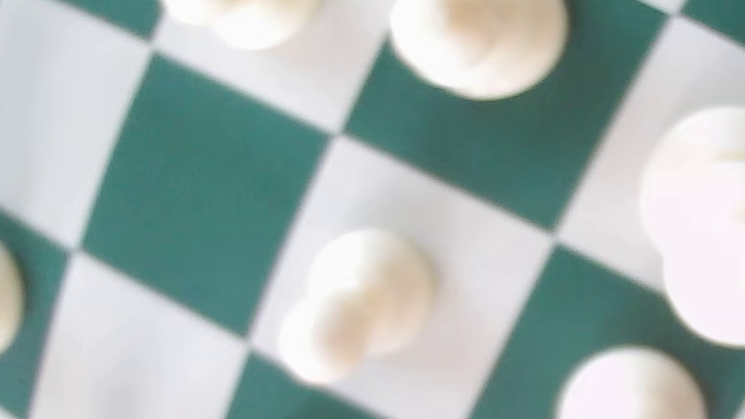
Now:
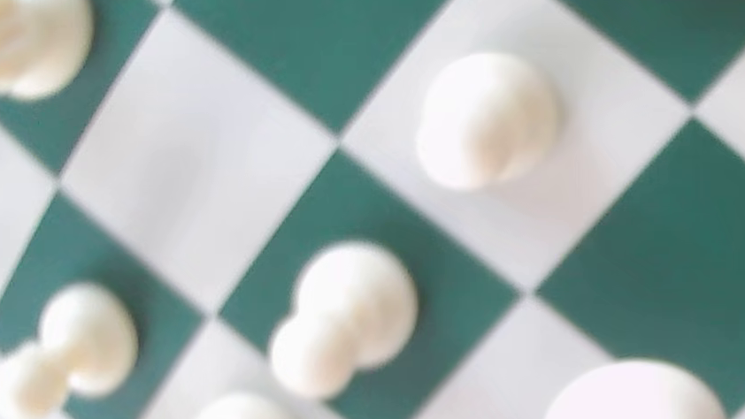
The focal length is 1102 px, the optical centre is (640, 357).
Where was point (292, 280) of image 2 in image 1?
out of view
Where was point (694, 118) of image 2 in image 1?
[558, 245]
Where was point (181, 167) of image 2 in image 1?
[125, 396]
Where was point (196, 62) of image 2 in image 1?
[112, 297]
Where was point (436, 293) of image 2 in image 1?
out of view
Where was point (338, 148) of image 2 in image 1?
[250, 350]
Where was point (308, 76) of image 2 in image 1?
[206, 290]
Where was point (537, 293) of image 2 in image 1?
out of view
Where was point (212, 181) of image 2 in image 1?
[154, 404]
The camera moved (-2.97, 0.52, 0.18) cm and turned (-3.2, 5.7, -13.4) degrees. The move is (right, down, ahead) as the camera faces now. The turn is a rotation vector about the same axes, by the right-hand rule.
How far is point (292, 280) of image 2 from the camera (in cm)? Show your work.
Match in image 1: out of view, so can't triangulate
Estimated depth ~ 16.2 cm
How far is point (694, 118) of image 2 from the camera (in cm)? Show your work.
Match in image 1: (558, 245)
Lens distortion: small
With the camera's turn undone = (558, 245) rotated by (3.2, -5.7, 13.4) degrees = (483, 152)
Shift in x = 483 - 694 = -211 px
Pixels from centre = 483 - 640 = -157 px
Depth = (focal length * move right - pixels from centre * move ahead) / shift = (1102 * (-2.97) - (-157) * 0.18) / (-211) = (-3272.94 - (-28.26)) / (-211) = -3244.68 / (-211) = 15.4 cm
